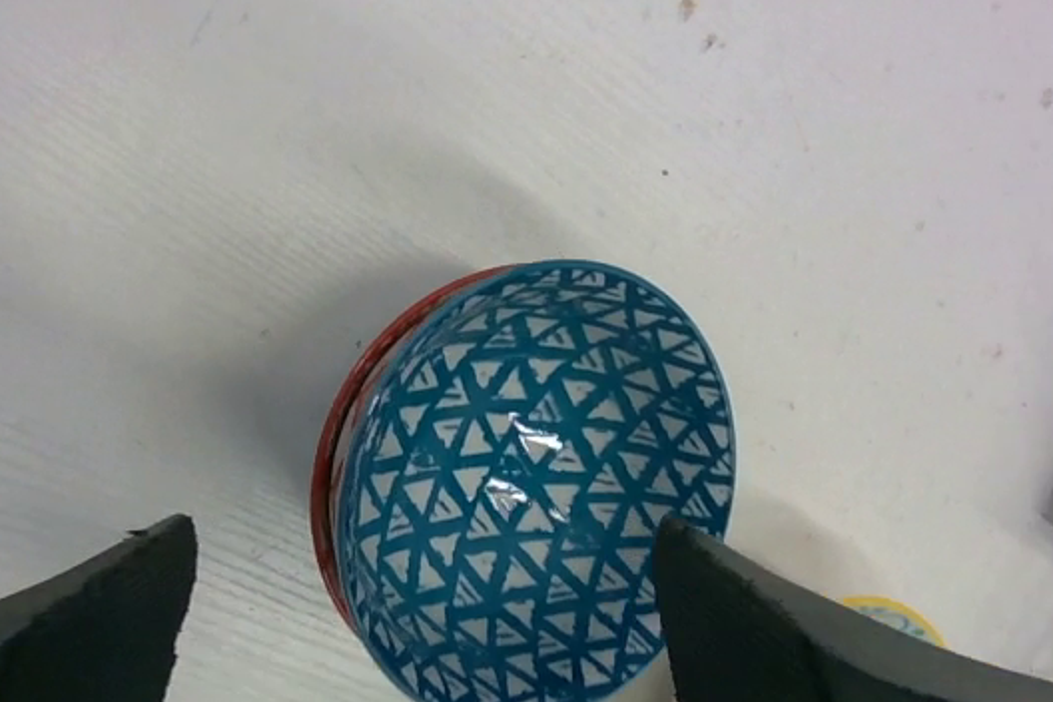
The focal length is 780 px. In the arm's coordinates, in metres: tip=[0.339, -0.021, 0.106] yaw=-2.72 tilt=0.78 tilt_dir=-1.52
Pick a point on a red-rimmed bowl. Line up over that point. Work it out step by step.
Red-rimmed bowl: at (350, 407)
Where the gripper would land: (349, 514)
Error right in the image ≈ -0.005 m
Error up in the image ≈ 0.028 m
Image right, in the arm's axes = (cos(yaw), sin(yaw)) = (cos(-2.72), sin(-2.72)) = (-0.912, -0.409)
Image up, in the arm's axes = (-sin(yaw), cos(yaw)) = (0.409, -0.912)
Move = error right × image right + error up × image up = -0.005 × (-0.912, -0.409) + 0.028 × (0.409, -0.912) = (0.016, -0.023) m
New position = tip + move = (0.339, -0.021) + (0.016, -0.023) = (0.355, -0.044) m
Length of the move = √(0.016² + (-0.023)²) = 0.028 m
Lined up before moving (within 0.02 m)? 0.028 ≥ 0.02, so no
